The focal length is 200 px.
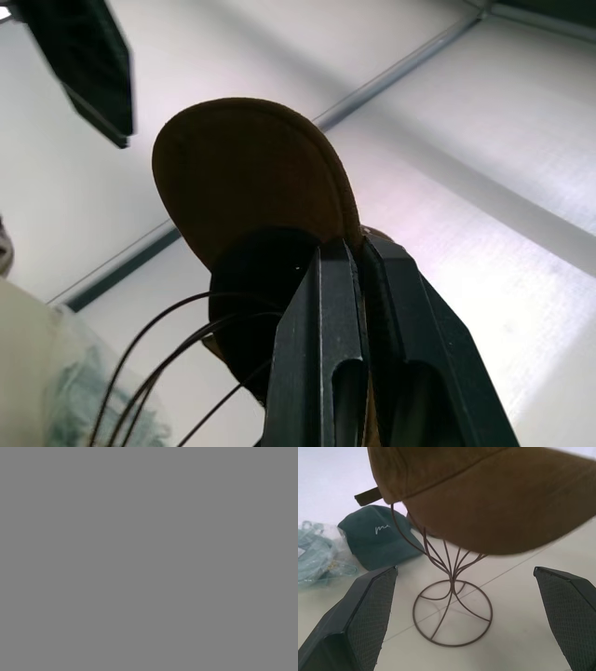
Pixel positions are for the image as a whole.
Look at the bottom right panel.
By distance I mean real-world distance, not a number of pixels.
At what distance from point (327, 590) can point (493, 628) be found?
1.168 feet

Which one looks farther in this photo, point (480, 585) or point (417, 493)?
point (480, 585)

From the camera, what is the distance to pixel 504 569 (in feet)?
1.553

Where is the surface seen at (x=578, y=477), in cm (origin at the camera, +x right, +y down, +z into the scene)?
(7.5, -4.6, 11.1)

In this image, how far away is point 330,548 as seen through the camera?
0.470 metres

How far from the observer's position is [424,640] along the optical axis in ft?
1.131

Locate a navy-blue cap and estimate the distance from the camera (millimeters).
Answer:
(376,536), 503 millimeters

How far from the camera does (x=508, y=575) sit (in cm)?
45.8

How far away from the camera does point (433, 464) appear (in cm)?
12.7

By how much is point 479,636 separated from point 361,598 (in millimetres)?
316

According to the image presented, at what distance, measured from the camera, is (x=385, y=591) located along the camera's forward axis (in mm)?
85

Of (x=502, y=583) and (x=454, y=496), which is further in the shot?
(x=502, y=583)

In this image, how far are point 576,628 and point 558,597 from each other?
0.59 inches

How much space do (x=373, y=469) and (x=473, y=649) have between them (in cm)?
30.1

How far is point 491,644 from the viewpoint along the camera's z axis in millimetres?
337

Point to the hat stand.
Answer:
(452,611)

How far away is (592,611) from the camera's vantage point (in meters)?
0.064

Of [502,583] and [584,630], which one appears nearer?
[584,630]

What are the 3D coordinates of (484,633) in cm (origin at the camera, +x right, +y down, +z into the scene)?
(6.7, 13.2, 35.1)
